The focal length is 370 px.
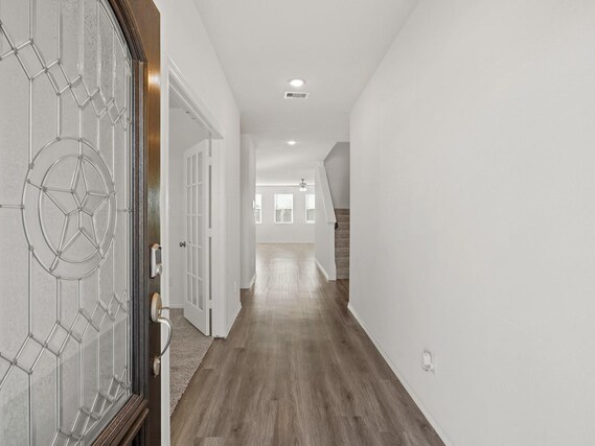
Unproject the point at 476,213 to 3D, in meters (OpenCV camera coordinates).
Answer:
(0.78, -0.04, 1.62)

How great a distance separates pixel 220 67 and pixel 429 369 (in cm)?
284

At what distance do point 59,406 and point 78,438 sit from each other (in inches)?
4.5

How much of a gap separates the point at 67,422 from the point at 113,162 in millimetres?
616

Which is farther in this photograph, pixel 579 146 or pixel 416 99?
pixel 416 99

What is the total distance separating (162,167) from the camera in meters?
1.59

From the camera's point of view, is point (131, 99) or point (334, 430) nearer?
point (131, 99)

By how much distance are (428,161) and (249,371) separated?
1992 mm

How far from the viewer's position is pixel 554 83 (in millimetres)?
1165

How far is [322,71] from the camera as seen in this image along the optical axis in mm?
3367

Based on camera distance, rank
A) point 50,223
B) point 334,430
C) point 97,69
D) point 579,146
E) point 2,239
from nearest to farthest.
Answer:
point 2,239 < point 50,223 < point 97,69 < point 579,146 < point 334,430

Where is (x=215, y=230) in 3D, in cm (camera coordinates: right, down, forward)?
(-79, 7, 354)

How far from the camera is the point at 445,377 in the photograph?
1.92 meters

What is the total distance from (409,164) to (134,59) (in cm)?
189

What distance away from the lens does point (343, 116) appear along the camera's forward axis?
480 centimetres

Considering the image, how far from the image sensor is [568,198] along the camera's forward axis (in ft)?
3.65

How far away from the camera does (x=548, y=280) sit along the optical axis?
3.93ft

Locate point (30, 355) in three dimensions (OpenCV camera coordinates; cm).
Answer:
(-48, 24, 66)

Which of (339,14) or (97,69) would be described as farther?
(339,14)

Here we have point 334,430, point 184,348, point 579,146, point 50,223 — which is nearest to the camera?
point 50,223

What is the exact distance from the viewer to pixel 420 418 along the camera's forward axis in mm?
2154

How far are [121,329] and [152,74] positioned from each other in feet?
2.44

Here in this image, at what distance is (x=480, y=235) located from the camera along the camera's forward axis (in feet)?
5.21
